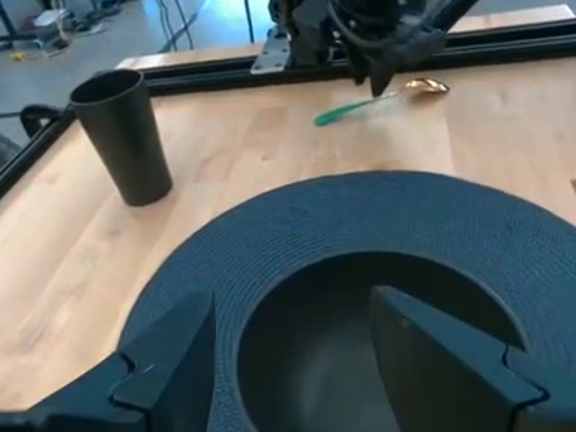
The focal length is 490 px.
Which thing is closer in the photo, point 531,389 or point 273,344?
point 531,389

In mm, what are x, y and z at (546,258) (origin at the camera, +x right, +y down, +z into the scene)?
(194, 32, 382)

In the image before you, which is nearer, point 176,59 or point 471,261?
point 471,261

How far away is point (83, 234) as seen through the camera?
0.504 metres

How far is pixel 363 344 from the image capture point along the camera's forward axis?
1.059 feet

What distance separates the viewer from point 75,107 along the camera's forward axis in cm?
44.9

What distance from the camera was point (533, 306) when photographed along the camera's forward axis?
0.351 meters

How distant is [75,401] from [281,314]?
0.815 ft

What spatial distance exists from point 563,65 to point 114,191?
561 mm

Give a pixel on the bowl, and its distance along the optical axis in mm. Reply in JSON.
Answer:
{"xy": [362, 350], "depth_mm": 321}

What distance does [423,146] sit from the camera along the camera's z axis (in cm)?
53.2

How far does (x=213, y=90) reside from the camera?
730 mm

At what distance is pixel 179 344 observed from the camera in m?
0.076

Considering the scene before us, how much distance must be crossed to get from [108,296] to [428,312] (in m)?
0.387

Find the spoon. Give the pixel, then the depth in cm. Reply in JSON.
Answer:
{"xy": [369, 104], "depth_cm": 62.1}

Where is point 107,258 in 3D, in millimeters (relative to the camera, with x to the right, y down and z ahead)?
(-179, 42, 467)

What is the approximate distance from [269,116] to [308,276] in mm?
374

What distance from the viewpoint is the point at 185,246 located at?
0.458 metres

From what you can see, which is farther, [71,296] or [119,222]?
[119,222]
